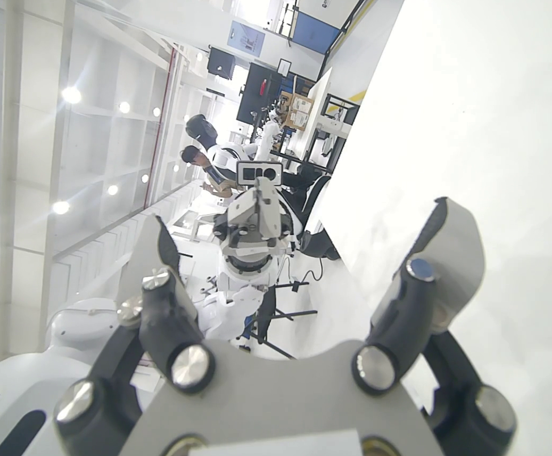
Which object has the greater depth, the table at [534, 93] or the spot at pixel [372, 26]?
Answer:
the spot at pixel [372, 26]
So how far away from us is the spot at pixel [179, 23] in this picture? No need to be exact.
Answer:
440 centimeters
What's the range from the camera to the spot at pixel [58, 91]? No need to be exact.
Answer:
370 centimeters
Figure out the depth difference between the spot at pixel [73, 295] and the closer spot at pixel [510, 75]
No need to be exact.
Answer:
521 centimeters
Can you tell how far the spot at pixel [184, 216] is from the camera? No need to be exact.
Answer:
654 centimeters
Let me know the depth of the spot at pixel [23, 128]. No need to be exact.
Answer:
370 centimeters
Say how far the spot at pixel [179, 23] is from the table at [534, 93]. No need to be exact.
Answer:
614 centimeters
